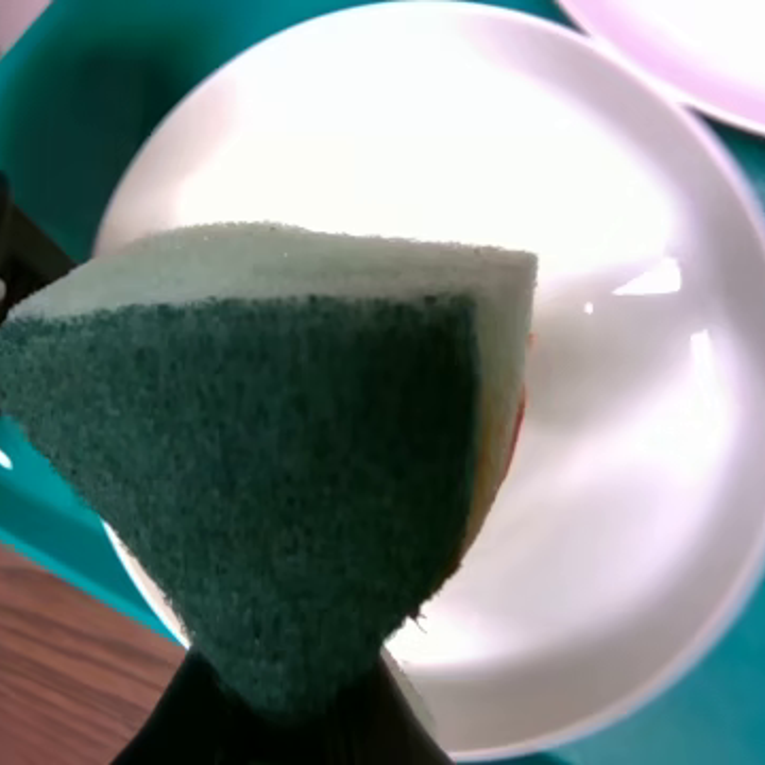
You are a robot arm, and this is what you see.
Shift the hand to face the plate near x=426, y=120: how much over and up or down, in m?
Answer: 0.037m to the right, then 0.058m up
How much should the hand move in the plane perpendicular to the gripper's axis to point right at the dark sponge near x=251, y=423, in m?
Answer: 0.002m to the left, then 0.042m up
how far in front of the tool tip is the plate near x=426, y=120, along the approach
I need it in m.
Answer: Around 0.119m
